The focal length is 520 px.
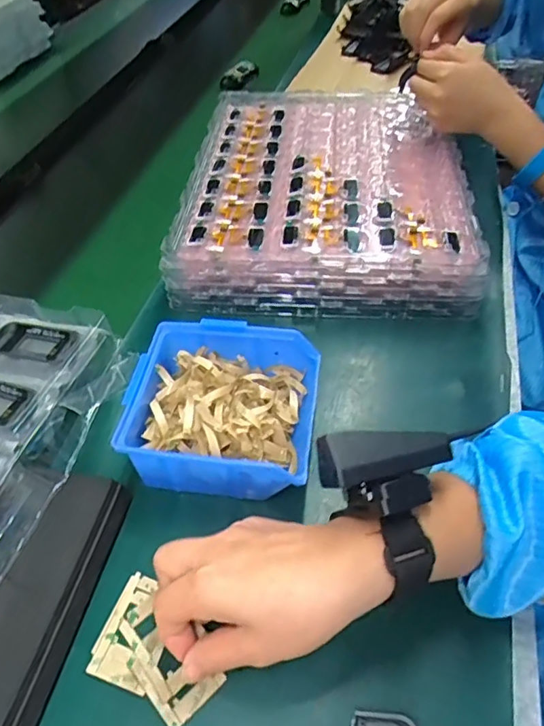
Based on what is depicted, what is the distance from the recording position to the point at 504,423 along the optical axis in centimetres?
32.6

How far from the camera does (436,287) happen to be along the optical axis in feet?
1.57

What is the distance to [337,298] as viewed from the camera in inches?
19.88

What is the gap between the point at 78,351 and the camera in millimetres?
440

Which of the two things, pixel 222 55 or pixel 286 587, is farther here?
pixel 222 55

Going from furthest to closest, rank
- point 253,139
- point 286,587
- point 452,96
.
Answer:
point 253,139
point 452,96
point 286,587

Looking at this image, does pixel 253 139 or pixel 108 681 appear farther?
pixel 253 139

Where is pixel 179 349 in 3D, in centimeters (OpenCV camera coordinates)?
(-7.7, -1.1, 43.6)

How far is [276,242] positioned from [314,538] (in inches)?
12.18

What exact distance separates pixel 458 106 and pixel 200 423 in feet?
1.49

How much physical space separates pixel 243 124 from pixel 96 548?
0.55 m

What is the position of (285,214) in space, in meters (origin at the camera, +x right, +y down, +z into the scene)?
(0.014, -0.154, 0.539)

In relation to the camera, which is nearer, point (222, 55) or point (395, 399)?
point (395, 399)

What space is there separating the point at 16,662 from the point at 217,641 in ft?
0.42

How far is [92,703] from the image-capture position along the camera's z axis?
30.9cm

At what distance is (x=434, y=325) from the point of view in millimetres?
506

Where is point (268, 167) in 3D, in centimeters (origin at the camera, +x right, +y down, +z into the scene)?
(-0.4, -22.6, 60.2)

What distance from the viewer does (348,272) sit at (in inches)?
19.01

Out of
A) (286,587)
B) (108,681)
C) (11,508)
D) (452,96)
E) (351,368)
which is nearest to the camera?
(286,587)

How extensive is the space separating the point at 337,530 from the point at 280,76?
109.1 cm

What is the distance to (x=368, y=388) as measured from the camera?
45.5 cm

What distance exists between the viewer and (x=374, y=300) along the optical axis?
1.643ft

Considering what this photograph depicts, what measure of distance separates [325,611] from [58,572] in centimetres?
18.3
